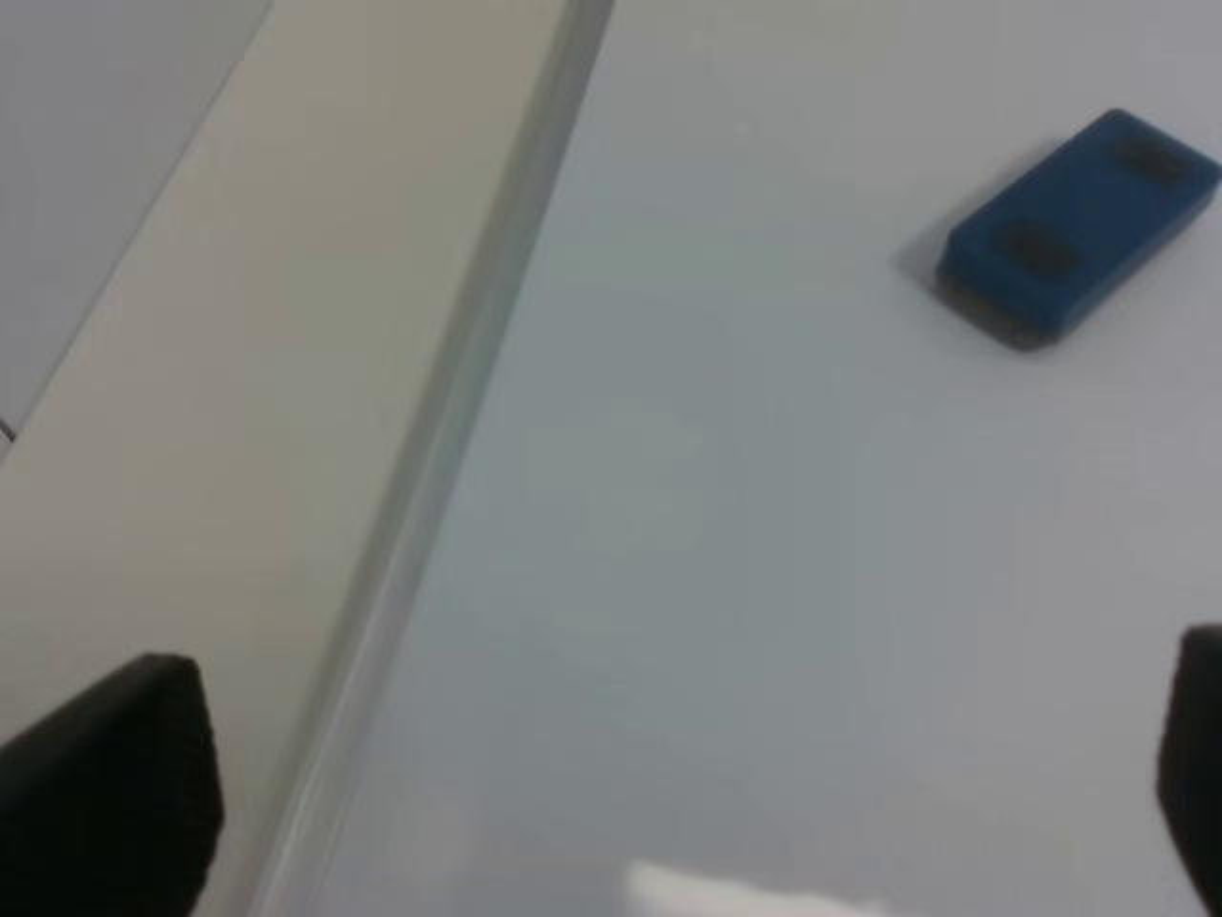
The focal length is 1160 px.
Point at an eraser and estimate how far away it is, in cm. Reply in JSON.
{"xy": [1079, 224], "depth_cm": 44.2}
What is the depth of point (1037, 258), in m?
0.44
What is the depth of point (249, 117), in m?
0.54
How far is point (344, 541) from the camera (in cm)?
42.6
